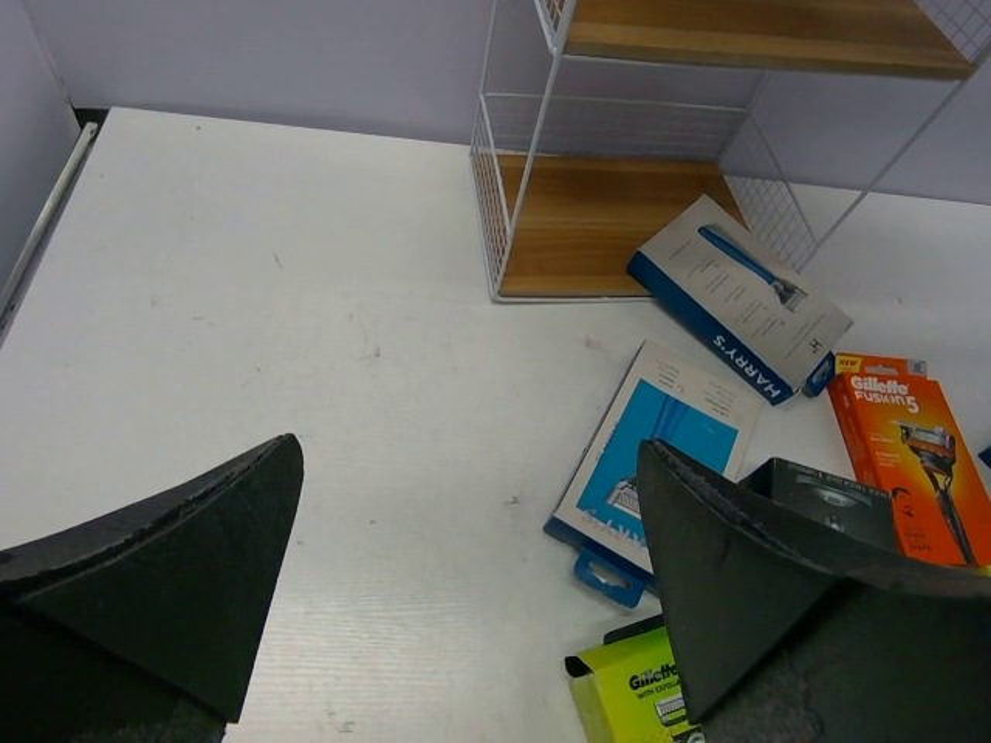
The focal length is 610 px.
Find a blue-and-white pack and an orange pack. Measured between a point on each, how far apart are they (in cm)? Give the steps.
Blue-and-white pack: at (759, 316), depth ≈ 54.9 cm
Orange pack: at (906, 448), depth ≈ 51.9 cm
Gap across the image ≈ 16.3 cm
Depth gap = 54.9 - 51.9 = 3.0 cm
Distance = √(gap across the image² + depth gap²) = √(16.3² + 3.0²) = 16.6 cm
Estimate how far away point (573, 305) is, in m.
0.575
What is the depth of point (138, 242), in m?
0.535
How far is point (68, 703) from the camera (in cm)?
6.9
